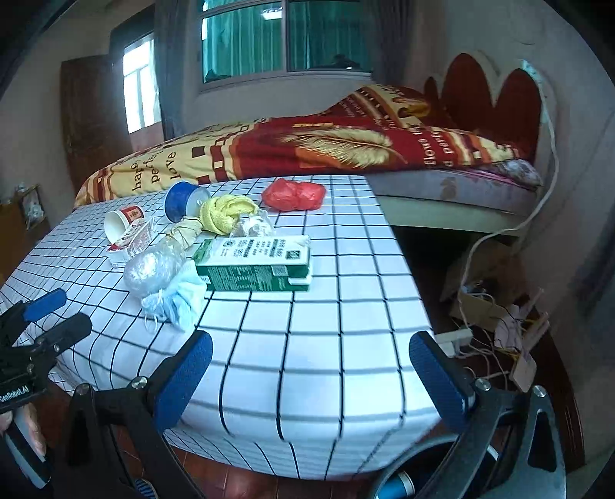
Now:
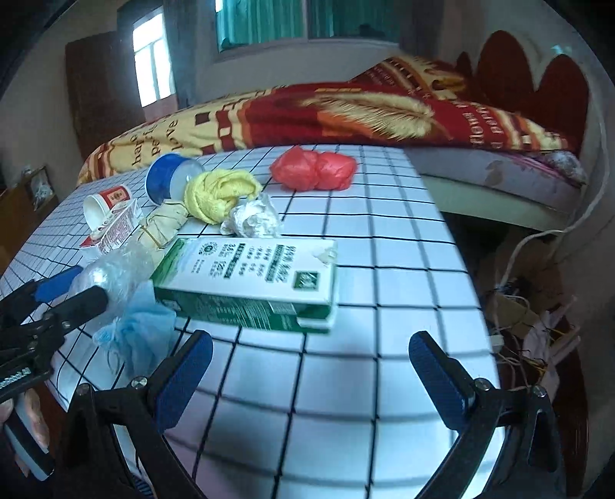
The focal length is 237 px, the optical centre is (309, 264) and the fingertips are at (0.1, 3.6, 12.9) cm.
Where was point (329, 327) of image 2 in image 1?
[308, 284]
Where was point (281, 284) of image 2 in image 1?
[279, 257]
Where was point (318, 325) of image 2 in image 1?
[301, 282]
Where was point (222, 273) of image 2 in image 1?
[241, 255]
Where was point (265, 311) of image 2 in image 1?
[269, 275]
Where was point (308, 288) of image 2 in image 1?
[294, 258]
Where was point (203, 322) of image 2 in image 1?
[225, 292]
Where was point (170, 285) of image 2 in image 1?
[207, 263]
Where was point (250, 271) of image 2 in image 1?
[259, 253]
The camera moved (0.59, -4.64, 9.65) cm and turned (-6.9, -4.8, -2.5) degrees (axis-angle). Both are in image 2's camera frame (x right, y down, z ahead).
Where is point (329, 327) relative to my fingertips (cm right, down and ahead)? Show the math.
Match in image 1: (308, 284)
Lens distortion: small
Corrected for the turn = (308, 284) rotated by (6.9, 4.8, 2.5) degrees = (328, 256)
Disparity in y = 256 - 327 = -71 px
Pixels from centre = 256 - 264 = -8 px
Depth = (focal length · move down - pixels from centre · move ahead) / disparity = (237 · (-4.64) - (-8) · 9.65) / (-71) = (-1099.68 - (-77.2)) / (-71) = -1022.48 / (-71) = 14.4 cm
Right of the camera ≈ 1.2 cm
Down from the camera ≈ 4.0 cm
Offset = (right, down, depth) - fingertips = (1.2, 4.0, 14.4) - (0.1, 3.6, 12.9) = (1.1, 0.4, 1.5) cm
Between the fingers? maybe
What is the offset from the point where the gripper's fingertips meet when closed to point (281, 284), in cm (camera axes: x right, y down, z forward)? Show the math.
Match in image 1: (279, 257)
Lens distortion: small
Corrected for the turn = (279, 257) rotated by (6.9, 4.8, 2.5) degrees = (300, 227)
Disparity in y = 227 - 284 = -57 px
Pixels from centre = 227 - 264 = -37 px
Depth = (focal length · move down - pixels from centre · move ahead) / disparity = (237 · (-4.64) - (-37) · 9.65) / (-57) = (-1099.68 - (-357.05)) / (-57) = -742.63 / (-57) = 13.0 cm
Right of the camera = (x - centre x) · depth / focal length = (281 - 309) · 13.0 / 237 = -1.5 cm
Down from the camera = (y - centre y) · depth / focal length = (284 - 264) · 13.0 / 237 = 1.1 cm
Offset = (right, down, depth) - fingertips = (-1.5, 1.1, 13.0) - (0.1, 3.6, 12.9) = (-1.6, -2.5, 0.1) cm
Between the fingers? no
